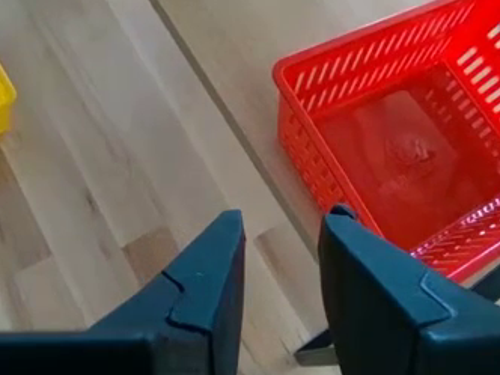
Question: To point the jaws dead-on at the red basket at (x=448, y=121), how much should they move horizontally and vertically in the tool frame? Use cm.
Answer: 11.5 centimeters right and 3.3 centimeters down

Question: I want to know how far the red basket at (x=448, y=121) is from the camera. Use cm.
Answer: 29.1 centimeters

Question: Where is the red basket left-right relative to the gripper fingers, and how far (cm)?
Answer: 11.5 centimeters right

